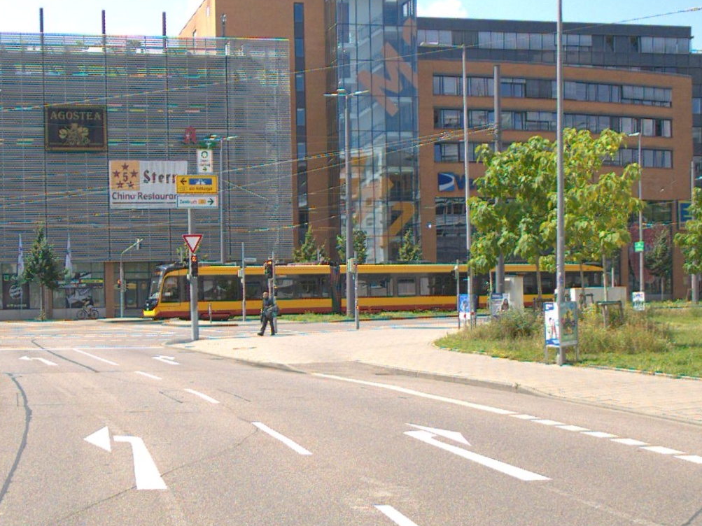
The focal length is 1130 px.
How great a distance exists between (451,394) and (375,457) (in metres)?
8.40

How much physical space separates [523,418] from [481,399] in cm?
327

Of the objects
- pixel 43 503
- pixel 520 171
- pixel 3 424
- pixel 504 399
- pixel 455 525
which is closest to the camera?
pixel 455 525

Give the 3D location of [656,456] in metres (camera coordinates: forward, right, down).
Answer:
(11.55, 3.03, 1.84)

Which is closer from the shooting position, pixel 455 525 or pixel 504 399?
pixel 455 525

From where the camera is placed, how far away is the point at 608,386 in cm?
1959

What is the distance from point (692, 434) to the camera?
13.6 m

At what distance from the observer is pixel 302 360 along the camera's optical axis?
1136 inches

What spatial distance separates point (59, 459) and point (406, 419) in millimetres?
5509

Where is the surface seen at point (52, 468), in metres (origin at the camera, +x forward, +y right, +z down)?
(10.32, -2.78, 1.83)

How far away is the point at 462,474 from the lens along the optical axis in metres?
10.2

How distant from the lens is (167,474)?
10110mm

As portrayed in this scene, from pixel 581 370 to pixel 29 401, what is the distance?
10.8m

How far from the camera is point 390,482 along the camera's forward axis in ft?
32.0

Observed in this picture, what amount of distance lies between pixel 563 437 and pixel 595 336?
526 inches

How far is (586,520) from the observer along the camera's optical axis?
8130 mm

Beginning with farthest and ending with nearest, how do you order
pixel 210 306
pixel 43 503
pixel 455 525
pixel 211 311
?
1. pixel 210 306
2. pixel 211 311
3. pixel 43 503
4. pixel 455 525

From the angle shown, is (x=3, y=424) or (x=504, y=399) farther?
(x=504, y=399)

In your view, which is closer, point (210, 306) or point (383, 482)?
point (383, 482)

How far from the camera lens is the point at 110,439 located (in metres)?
12.7

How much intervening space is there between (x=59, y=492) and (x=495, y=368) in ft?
51.4

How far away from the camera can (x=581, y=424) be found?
47.8 ft

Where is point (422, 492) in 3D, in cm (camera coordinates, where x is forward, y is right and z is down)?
(939, 59, 181)
